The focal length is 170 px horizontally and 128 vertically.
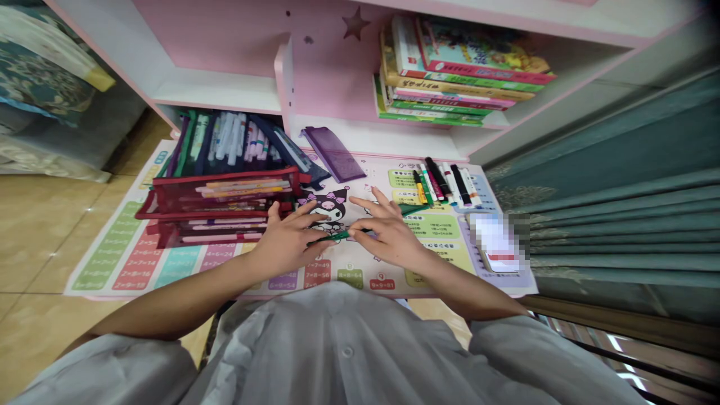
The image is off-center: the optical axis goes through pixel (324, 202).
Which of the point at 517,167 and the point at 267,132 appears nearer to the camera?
the point at 267,132

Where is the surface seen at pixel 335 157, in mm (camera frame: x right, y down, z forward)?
(26, -146, 429)

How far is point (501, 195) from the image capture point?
951 mm

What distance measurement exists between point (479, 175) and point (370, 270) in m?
0.447

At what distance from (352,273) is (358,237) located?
0.430 ft

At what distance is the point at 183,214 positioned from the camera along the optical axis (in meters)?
0.280

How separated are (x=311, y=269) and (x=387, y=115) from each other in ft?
1.330

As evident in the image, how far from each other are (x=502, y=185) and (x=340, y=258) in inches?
45.02

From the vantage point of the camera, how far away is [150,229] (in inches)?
11.75

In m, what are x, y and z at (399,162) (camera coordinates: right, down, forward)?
(0.196, -0.140, 0.457)

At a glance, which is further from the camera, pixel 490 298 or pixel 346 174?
pixel 346 174

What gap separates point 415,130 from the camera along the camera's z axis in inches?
20.59

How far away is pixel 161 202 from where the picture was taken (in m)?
0.268

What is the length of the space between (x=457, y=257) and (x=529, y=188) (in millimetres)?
910

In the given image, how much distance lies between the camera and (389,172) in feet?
1.437

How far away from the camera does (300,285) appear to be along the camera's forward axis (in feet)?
0.983

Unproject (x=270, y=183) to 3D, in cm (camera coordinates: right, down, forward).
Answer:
(-9.7, -4.4, 30.6)

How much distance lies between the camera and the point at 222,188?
279 millimetres

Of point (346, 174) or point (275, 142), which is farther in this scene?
point (346, 174)

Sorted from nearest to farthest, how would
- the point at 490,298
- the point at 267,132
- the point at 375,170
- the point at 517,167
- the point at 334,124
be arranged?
1. the point at 490,298
2. the point at 267,132
3. the point at 375,170
4. the point at 334,124
5. the point at 517,167

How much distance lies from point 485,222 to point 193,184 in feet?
1.965

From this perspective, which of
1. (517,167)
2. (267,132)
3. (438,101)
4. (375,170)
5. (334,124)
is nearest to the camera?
(438,101)

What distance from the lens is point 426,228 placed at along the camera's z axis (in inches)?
14.95
